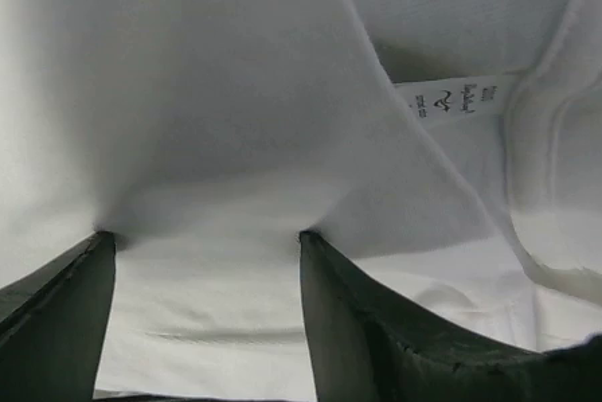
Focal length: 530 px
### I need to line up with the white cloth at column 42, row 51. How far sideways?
left: 3.5 cm

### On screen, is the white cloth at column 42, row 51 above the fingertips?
yes

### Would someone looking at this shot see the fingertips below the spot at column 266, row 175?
yes

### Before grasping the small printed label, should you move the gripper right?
yes

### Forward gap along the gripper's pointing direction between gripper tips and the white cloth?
1.5 cm

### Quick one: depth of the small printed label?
11.8 cm

